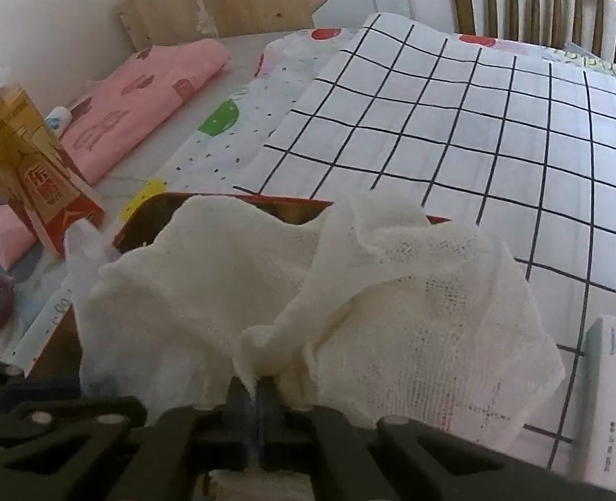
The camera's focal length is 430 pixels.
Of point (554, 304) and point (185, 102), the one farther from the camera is point (185, 102).
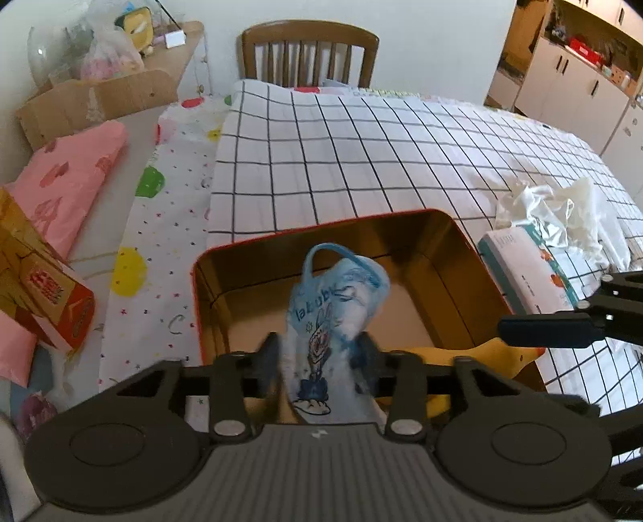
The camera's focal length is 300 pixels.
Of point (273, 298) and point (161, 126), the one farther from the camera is point (161, 126).
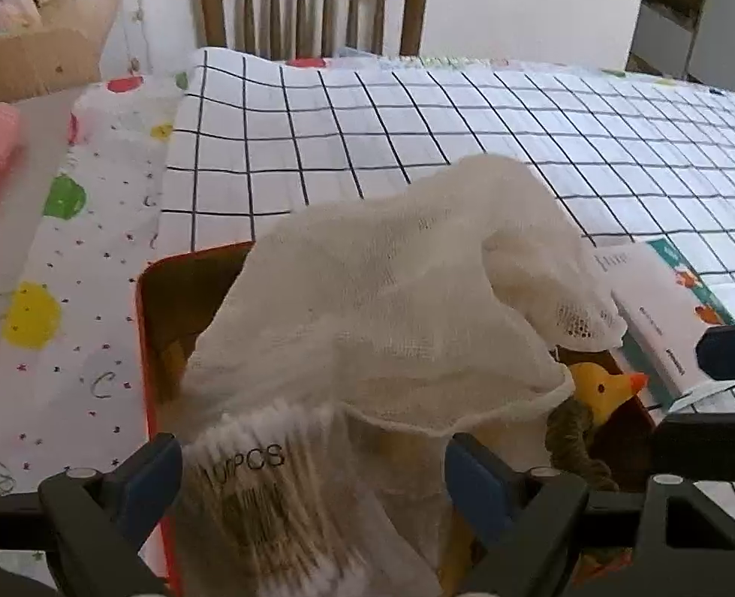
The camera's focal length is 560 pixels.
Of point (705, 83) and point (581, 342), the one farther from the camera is point (705, 83).
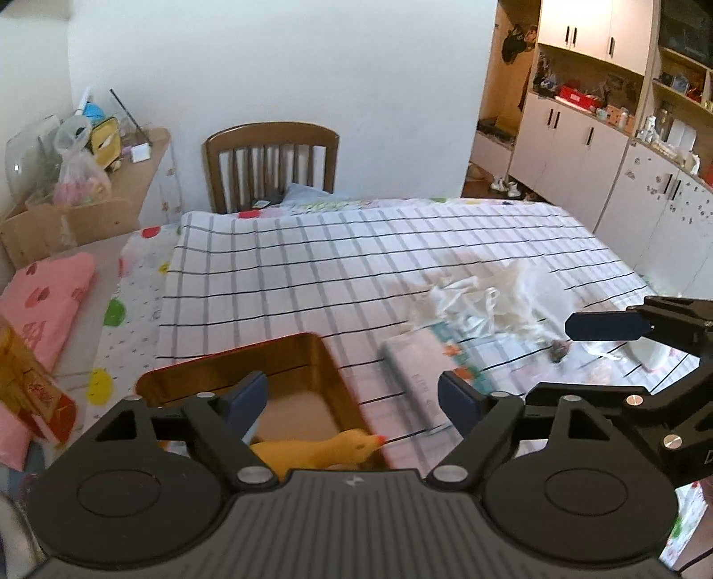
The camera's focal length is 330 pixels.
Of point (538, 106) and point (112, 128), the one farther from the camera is point (538, 106).
